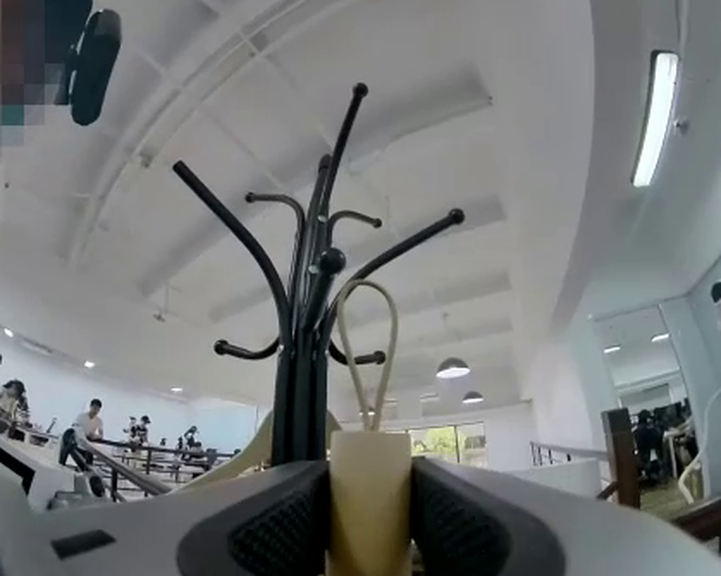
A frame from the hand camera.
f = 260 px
- camera range to the spot at (331, 523): 0.3ft
- Distance (the spot at (224, 184), the spot at (484, 219)): 9.7ft
- the spot at (501, 322) ↔ the spot at (181, 284) distance: 18.5ft
